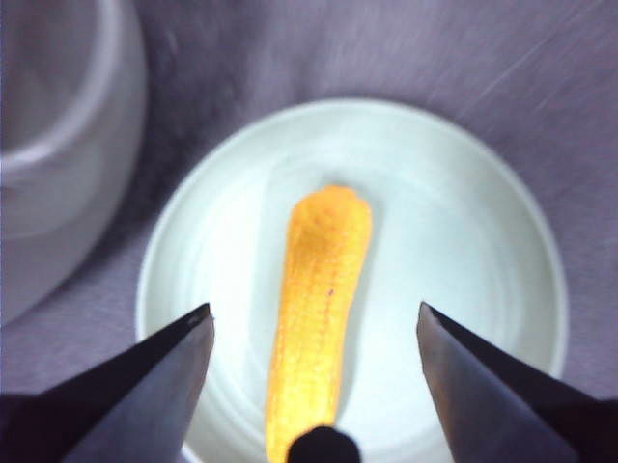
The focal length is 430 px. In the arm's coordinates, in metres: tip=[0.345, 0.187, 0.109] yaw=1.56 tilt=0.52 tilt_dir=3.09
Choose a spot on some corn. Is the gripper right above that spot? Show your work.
Corn: at (319, 309)
Spot straight below the gripper: (311, 308)
Gap right in the image ~ 0.003 m
Gap up in the image ~ 0.000 m
Image right, in the arm's axes = (cos(yaw), sin(yaw)) = (cos(1.56), sin(1.56)) = (0.011, 1.000)
Image up, in the arm's axes = (-sin(yaw), cos(yaw)) = (-1.000, 0.011)
Move = gap right * image right + gap up * image up = 0.003 * (0.011, 1.000) + 0.000 * (-1.000, 0.011) = (0.000, 0.003) m
New position = tip + move = (0.345, 0.187) + (0.000, 0.003) = (0.345, 0.190) m
Length of the move = sqrt(0.000**2 + 0.003**2) = 0.003 m
Lined up (within 0.02 m)? 0.003 < 0.02, so yes
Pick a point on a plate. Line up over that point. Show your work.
Plate: at (463, 213)
Spot straight below the gripper: (311, 308)
Gap right in the image ~ 0.079 m
Gap up in the image ~ 0.049 m
Image right, in the arm's axes = (cos(yaw), sin(yaw)) = (cos(1.56), sin(1.56)) = (0.011, 1.000)
Image up, in the arm's axes = (-sin(yaw), cos(yaw)) = (-1.000, 0.011)
Move = gap right * image right + gap up * image up = 0.079 * (0.011, 1.000) + 0.049 * (-1.000, 0.011) = (-0.048, 0.080) m
New position = tip + move = (0.345, 0.187) + (-0.048, 0.080) = (0.297, 0.267) m
Length of the move = sqrt((-0.048)**2 + 0.080**2) = 0.093 m
Already lined up (within 0.02 m)? 0.093 >= 0.02, so no
